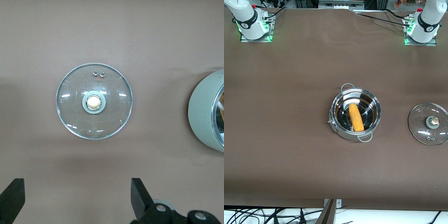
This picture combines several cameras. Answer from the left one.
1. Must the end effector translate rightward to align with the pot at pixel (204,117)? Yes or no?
yes
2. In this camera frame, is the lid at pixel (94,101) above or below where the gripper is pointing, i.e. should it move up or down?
up
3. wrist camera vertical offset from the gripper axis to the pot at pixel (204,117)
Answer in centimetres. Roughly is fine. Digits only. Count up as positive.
+3
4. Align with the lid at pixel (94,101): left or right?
right
